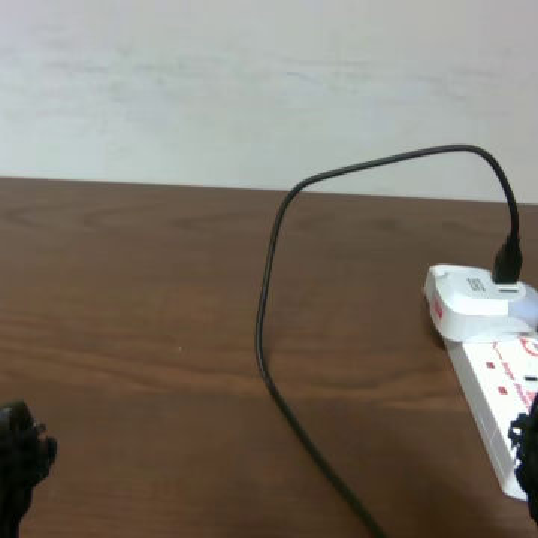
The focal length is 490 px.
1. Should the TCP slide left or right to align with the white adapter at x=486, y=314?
right
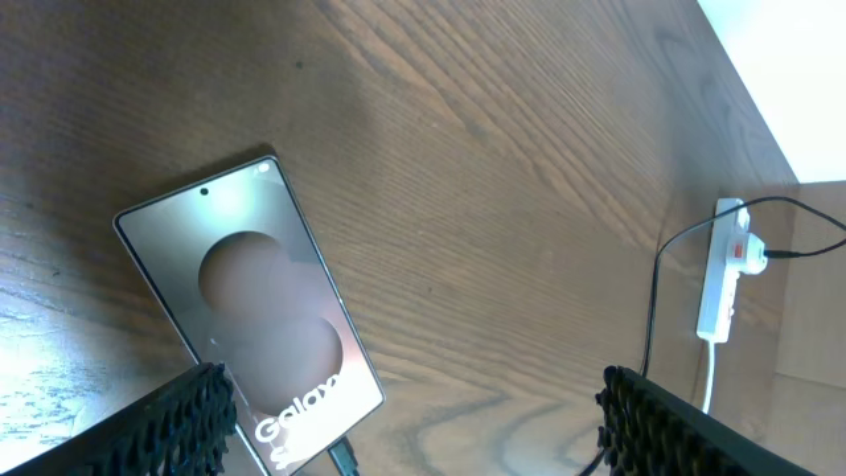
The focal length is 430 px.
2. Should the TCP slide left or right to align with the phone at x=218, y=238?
left
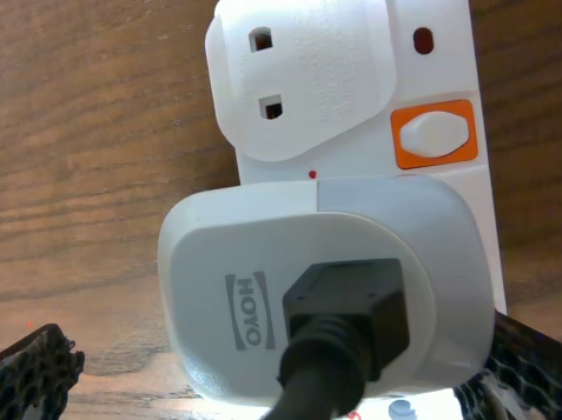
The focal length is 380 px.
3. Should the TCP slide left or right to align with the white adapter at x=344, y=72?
right
